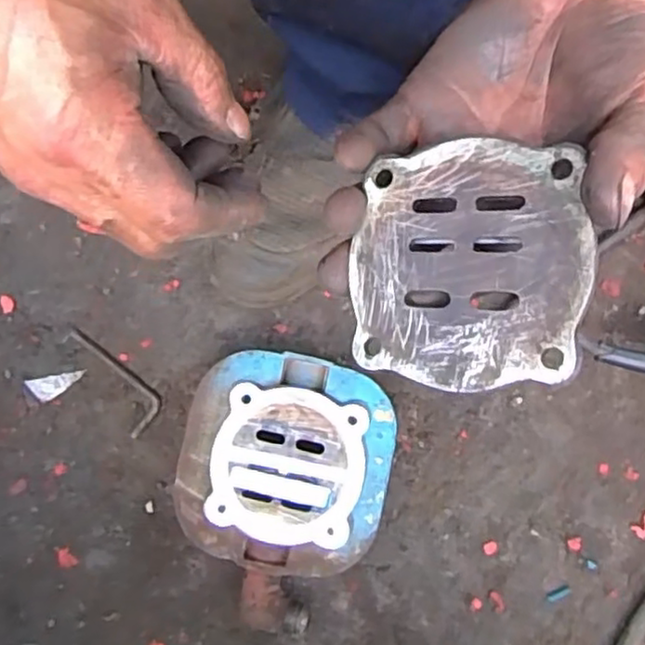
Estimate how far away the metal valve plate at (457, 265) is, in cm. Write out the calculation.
Endpoints: (468, 137), (468, 393)
Actual size ~ 8.8 cm
Size in the image = 393 - 137 = 256 px
Focal length ~ 690 px
Distance from the camera = focal length * actual size / size in the image = 690 * 8.8 / 256 = 23.7 cm
